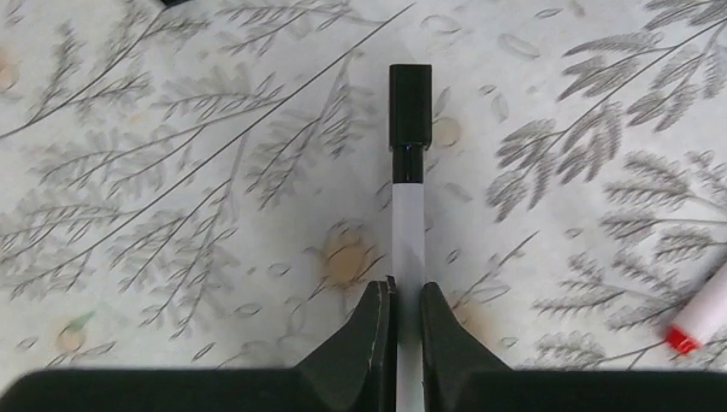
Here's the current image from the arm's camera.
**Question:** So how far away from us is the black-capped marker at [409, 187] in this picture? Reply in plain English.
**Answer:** The black-capped marker at [409, 187] appears at a camera distance of 14.2 cm.

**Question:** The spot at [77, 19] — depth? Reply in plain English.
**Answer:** The camera is separated from the spot at [77, 19] by 17.9 cm.

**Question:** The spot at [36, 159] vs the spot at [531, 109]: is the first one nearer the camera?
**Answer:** No

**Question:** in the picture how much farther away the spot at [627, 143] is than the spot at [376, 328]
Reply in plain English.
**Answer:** Seen from the camera, the spot at [627, 143] lies further off than the spot at [376, 328] by about 4.5 cm.

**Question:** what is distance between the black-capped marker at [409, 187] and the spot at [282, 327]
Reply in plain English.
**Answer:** The real-world distance between the black-capped marker at [409, 187] and the spot at [282, 327] is approximately 5.8 cm.

